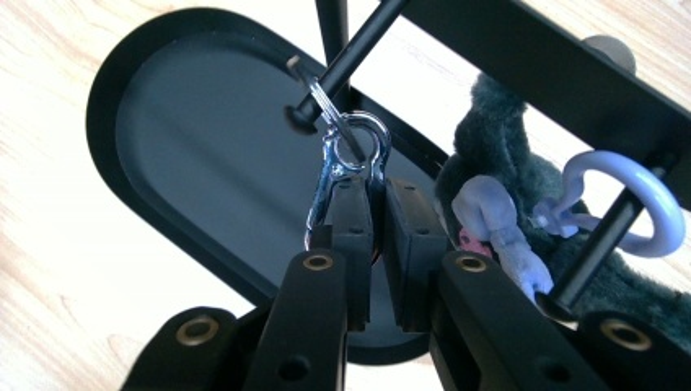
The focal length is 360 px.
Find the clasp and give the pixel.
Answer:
(346,175)

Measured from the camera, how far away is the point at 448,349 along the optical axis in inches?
2.75

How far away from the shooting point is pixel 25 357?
0.255m

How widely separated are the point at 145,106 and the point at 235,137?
0.244 feet

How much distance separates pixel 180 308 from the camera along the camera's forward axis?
0.256 m

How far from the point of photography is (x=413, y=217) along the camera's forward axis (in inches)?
3.39

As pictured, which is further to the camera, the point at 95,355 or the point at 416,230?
the point at 95,355

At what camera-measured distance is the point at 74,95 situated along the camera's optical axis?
27.3cm

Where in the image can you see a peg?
[346,62]

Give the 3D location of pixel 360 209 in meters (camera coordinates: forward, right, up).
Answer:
(0.091, 0.004, -0.004)

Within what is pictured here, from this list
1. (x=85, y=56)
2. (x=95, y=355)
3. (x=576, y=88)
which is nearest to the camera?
(x=576, y=88)

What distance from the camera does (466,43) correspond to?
0.088 m

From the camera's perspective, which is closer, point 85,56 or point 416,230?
point 416,230

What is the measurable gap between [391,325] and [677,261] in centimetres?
21.2

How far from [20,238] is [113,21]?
18.1 centimetres

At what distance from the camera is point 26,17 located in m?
0.280

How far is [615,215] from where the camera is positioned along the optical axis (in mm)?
79

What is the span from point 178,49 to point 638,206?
0.963 ft

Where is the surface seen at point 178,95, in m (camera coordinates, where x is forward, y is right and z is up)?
(0.269, -0.127, 0.076)
